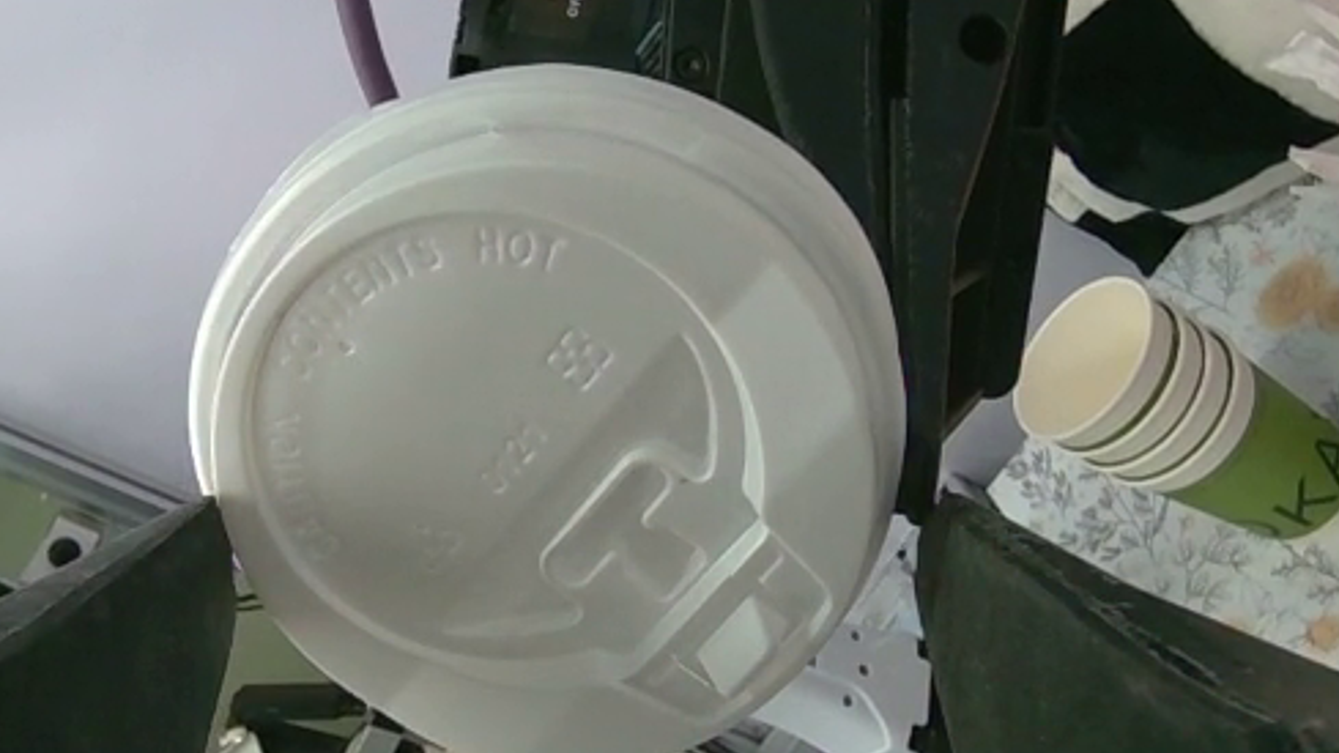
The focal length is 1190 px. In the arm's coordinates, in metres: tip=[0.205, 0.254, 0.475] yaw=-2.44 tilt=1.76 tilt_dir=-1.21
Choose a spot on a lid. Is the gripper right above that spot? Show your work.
Lid: at (549, 360)
Where the gripper would land: (574, 512)
Error right in the image ≈ 0.020 m, after correcting for the viewing angle (in raw pixels, the point is left of the landing spot)
Error up in the image ≈ -0.005 m, after correcting for the viewing angle (in raw pixels, the point is above the landing spot)
Image right, in the arm's axes = (cos(yaw), sin(yaw)) = (cos(-2.44), sin(-2.44)) = (-0.764, -0.645)
Image up, in the arm's axes = (-sin(yaw), cos(yaw)) = (0.645, -0.764)
Move = error right × image right + error up × image up = 0.020 × (-0.764, -0.645) + (-0.005) × (0.645, -0.764) = (-0.019, -0.009) m
Goal = tip + move = (0.205, 0.254) + (-0.019, -0.009) = (0.186, 0.245) m
Length of the move = √((-0.019)² + (-0.009)²) = 0.021 m
Lined up (within 0.02 m)? 0.021 ≥ 0.02, so no
